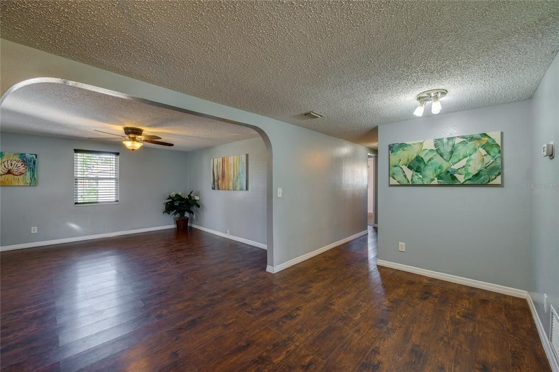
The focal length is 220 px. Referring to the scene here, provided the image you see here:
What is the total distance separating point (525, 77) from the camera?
1.99 m

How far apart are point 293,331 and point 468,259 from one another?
247 centimetres

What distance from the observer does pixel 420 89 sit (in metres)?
2.26

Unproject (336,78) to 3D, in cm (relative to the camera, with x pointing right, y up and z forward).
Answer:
(52, 97, 203)

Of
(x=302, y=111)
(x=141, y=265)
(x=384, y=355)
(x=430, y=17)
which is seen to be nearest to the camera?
(x=430, y=17)

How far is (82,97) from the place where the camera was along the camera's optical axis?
8.32 feet

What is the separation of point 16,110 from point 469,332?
580 centimetres

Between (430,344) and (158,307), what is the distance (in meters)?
2.61

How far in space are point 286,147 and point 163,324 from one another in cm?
270

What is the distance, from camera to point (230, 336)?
6.40 feet

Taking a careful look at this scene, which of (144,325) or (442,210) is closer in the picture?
(144,325)

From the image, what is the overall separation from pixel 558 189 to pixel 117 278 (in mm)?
4673

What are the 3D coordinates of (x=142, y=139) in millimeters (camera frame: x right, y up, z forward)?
(-2355, 796, 3859)

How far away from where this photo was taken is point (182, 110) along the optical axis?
2.39 metres

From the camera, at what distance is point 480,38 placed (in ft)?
4.75

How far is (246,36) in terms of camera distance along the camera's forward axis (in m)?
1.45

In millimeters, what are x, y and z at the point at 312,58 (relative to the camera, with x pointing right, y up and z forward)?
(255, 971, 1711)

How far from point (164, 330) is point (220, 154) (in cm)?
428

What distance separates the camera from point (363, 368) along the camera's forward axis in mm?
1602

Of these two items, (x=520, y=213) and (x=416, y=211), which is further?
(x=416, y=211)

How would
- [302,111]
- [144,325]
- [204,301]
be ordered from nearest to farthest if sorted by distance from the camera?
[144,325]
[204,301]
[302,111]

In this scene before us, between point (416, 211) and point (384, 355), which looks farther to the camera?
point (416, 211)

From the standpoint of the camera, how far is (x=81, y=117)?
3.30m
